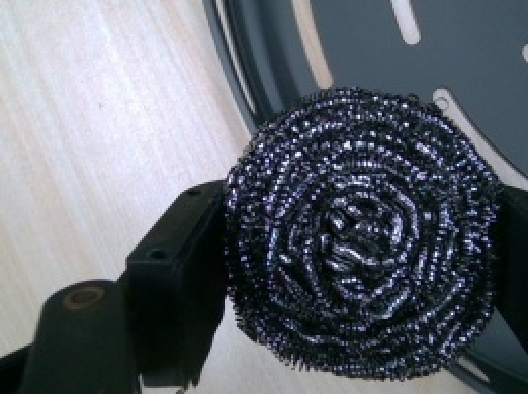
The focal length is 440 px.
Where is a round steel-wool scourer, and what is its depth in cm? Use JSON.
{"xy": [363, 182], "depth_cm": 7.0}
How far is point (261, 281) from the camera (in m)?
0.073
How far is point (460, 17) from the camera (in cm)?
18.0
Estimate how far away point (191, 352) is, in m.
0.066
